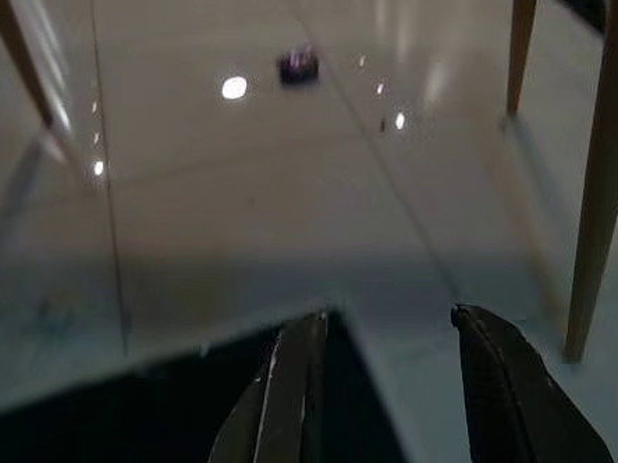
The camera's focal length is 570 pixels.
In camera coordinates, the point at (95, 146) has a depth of 117.5 cm.
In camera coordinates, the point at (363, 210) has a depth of 102.0 cm.
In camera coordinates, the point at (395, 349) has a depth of 84.2 cm.
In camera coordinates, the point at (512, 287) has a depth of 89.4 cm.
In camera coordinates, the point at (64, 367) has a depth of 86.5 cm.
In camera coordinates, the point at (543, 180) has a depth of 104.0 cm.
